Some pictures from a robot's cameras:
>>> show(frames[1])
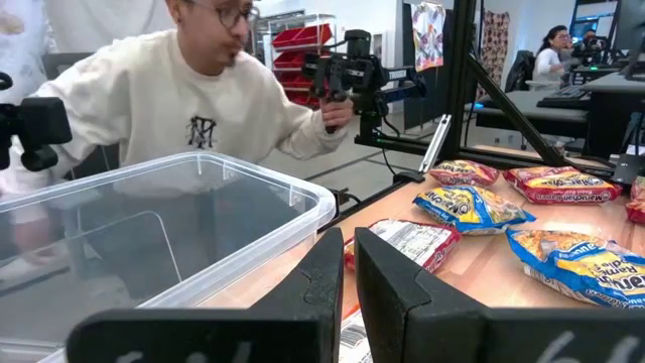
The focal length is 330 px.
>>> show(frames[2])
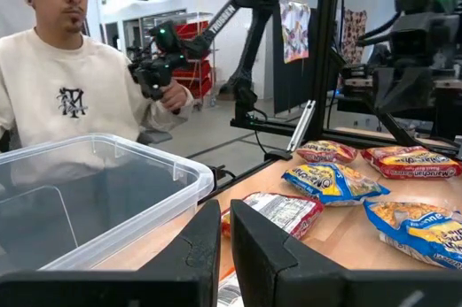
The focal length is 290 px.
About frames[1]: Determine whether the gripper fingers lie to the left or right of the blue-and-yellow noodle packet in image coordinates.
left
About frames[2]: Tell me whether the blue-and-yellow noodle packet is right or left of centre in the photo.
right
